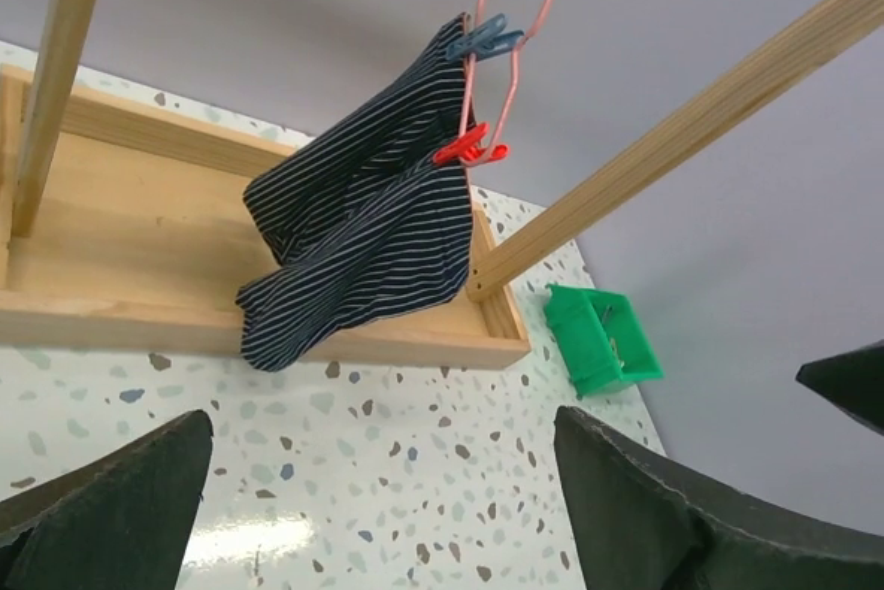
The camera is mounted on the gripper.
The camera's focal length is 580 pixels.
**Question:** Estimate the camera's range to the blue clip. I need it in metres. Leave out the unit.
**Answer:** 0.384

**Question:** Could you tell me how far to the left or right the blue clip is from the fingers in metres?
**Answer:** right by 0.056

